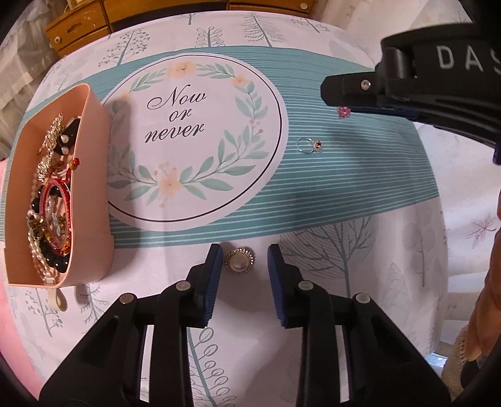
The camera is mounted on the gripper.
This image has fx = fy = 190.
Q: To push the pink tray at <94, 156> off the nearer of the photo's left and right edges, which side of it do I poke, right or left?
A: Right
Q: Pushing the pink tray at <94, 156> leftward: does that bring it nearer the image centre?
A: No
